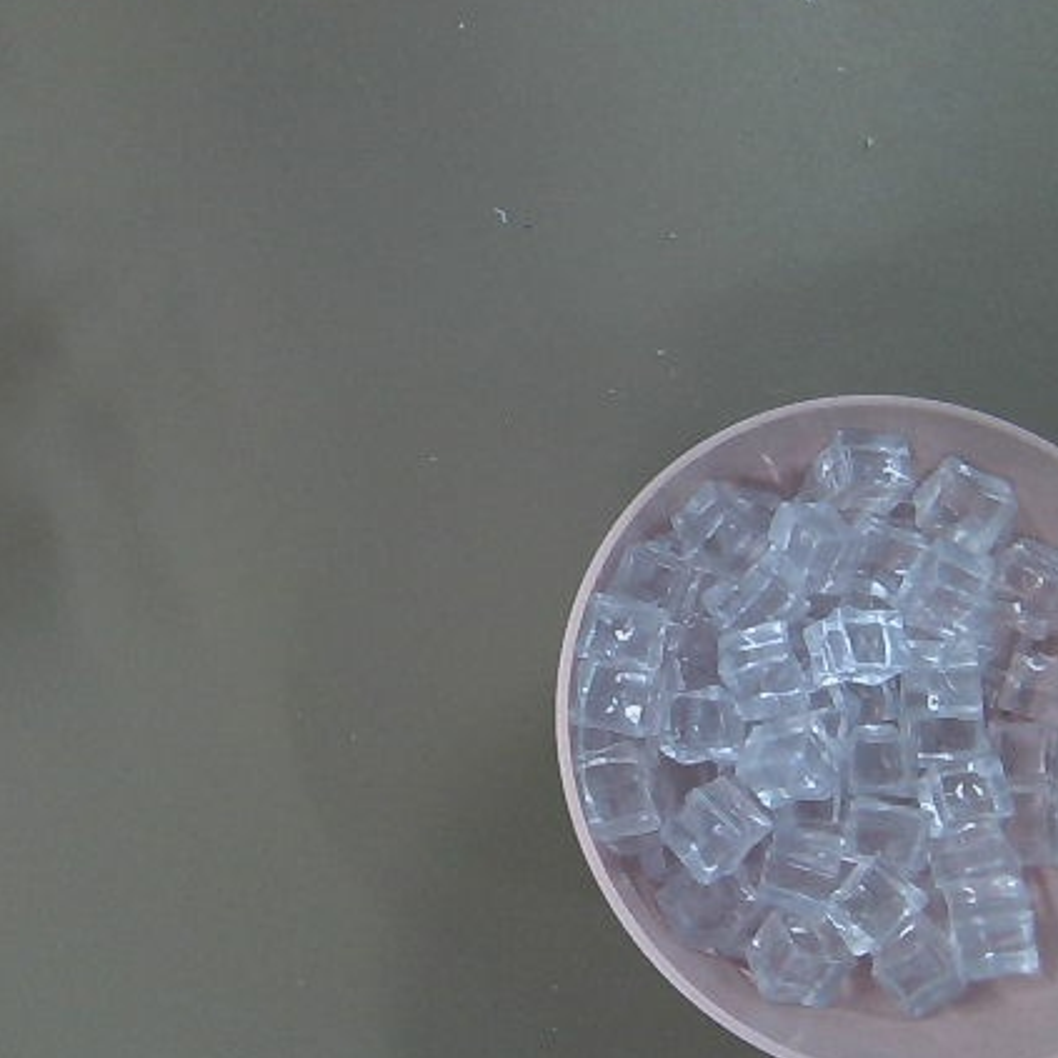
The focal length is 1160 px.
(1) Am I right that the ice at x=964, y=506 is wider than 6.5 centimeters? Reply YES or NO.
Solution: NO
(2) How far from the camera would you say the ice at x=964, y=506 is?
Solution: 36.3 centimeters
